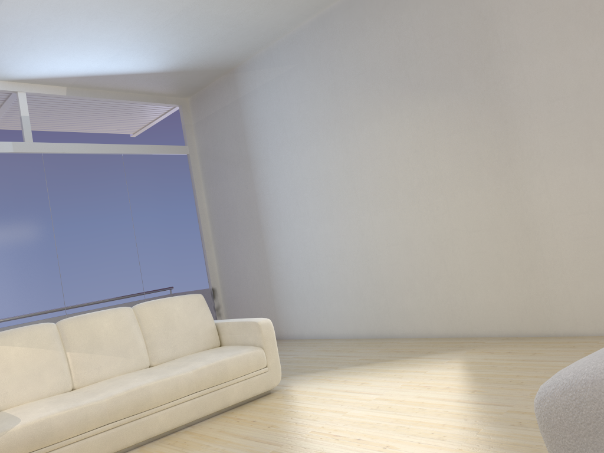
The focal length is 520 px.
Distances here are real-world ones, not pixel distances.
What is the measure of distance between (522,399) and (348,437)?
996 millimetres

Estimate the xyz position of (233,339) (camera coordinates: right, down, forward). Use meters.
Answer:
(-0.56, 0.93, 4.31)

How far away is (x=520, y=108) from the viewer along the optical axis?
168 inches

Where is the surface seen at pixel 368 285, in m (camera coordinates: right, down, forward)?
(0.71, 0.62, 5.57)

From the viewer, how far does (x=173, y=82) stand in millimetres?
6979

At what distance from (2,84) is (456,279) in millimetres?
5432

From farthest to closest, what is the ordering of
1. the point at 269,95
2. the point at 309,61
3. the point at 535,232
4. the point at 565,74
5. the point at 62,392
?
the point at 269,95, the point at 309,61, the point at 535,232, the point at 565,74, the point at 62,392

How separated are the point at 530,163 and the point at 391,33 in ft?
6.18

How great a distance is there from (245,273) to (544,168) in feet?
13.6

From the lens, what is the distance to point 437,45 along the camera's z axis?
4743mm

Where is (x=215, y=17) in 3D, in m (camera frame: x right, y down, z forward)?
(-0.90, -2.16, 5.42)

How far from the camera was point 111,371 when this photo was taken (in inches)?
147

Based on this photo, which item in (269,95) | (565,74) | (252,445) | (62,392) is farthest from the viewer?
(269,95)

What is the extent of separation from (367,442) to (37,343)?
2.31m

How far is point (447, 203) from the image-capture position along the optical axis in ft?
15.8

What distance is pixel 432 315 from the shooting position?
504cm

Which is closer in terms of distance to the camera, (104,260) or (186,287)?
(104,260)

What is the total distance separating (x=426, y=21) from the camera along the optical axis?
4808 mm

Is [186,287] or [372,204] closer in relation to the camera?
[372,204]

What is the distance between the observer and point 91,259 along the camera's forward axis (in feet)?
21.0

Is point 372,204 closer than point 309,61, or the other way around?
point 372,204

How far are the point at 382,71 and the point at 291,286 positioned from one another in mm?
2763

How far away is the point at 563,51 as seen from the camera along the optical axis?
399cm
